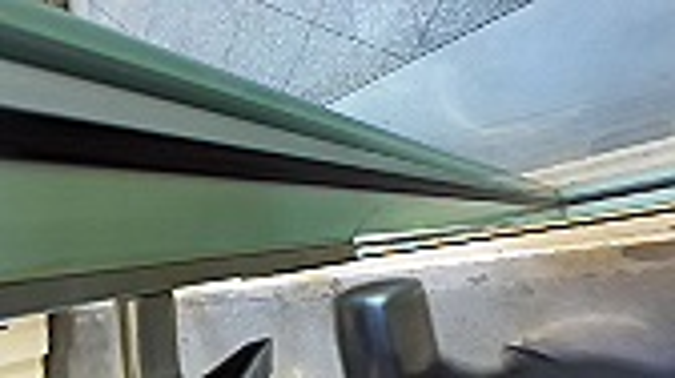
- front-most of pixel [427, 18], pixel [62, 34]: pixel [62, 34]
- straight-line distance pixel [323, 303] to pixel [70, 62] (cm): 126.8
- further back: pixel [439, 82] or pixel [78, 182]: pixel [439, 82]
- Euclidean distance pixel [439, 82] to pixel [70, 34] (cm): 101.1
- pixel [70, 62] camera depth (cm): 11.8
- pixel [70, 34] camera range (cm): 11.5
- straight-line distance pixel [62, 34] to pixel [427, 18] (cm): 107.5
- depth to pixel [323, 303] (cm): 130.2
